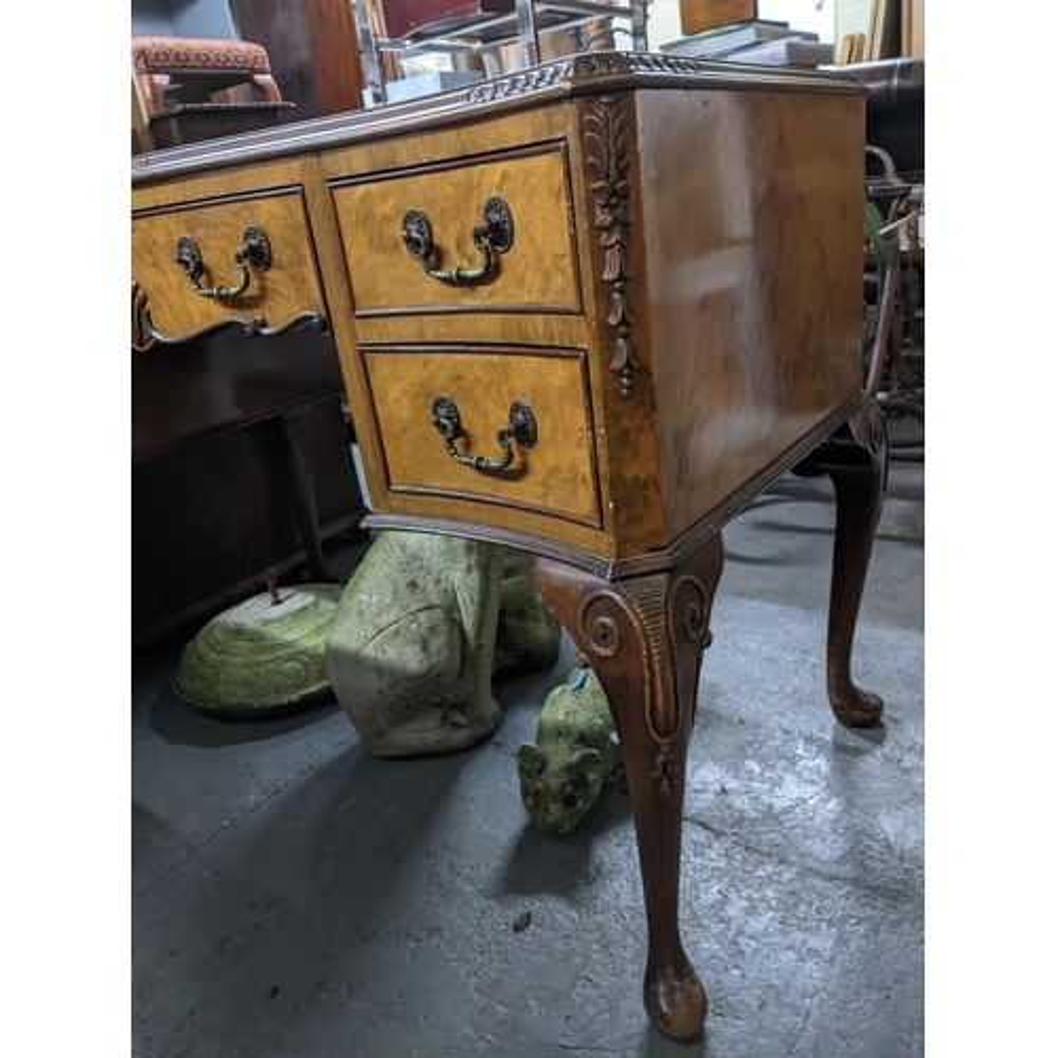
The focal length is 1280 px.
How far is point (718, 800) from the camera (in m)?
1.454
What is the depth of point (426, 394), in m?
1.084
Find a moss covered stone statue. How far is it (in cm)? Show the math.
Pixel: (434, 640)
Opposite edges: (358, 733), (506, 549)
Span in the image = √((506 − 358)² + (733 − 549)²) = 236 px
True span ≈ 29.5 cm
Depth = focal length × true span / span in the image = 1280 × 29.5 / 236 = 160.0 cm
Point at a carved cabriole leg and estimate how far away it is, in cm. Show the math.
Pixel: (650, 733)
Opposite edges: (633, 580), (680, 1037)
Span in the image = √((680 − 633)² + (1037 − 580)²) = 459 px
True span ≈ 37.6 cm
Depth = focal length × true span / span in the image = 1280 × 37.6 / 459 = 104.9 cm
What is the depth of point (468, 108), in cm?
93.4
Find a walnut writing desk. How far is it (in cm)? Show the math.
Pixel: (572, 350)
Opposite edges: (377, 113), (868, 722)
Span in the image = √((868 − 377)² + (722 − 113)²) = 782 px
True span ≈ 63.3 cm
Depth = focal length × true span / span in the image = 1280 × 63.3 / 782 = 103.6 cm
